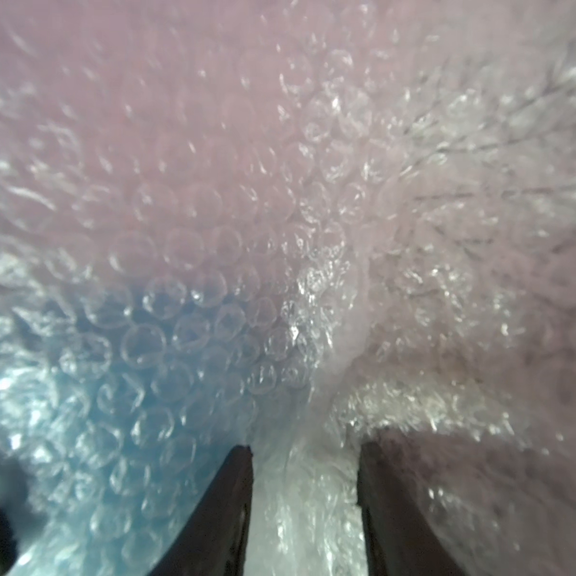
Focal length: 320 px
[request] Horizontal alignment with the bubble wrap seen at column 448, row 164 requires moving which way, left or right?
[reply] Right.
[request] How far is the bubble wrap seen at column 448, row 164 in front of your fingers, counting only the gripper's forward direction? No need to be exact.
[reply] 2 centimeters.
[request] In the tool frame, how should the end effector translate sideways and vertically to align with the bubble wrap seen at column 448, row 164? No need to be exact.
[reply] Right 3 centimeters / up 8 centimeters.
